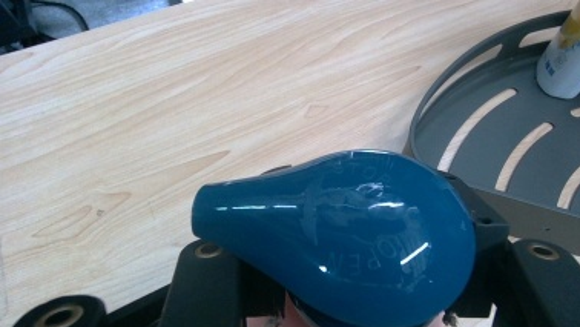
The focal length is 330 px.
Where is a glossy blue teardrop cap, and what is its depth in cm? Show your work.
Pixel: (349, 224)
Endpoints: (258, 176), (462, 288)
Apparent size = √((462 - 258)² + (288 - 176)²) = 233 px
Actual size ≈ 5.2 cm
Distance = focal length · actual size / apparent size = 330 · 5.2 / 233 = 7.4 cm
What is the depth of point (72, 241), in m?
0.210
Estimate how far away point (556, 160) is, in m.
0.238
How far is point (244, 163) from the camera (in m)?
0.239
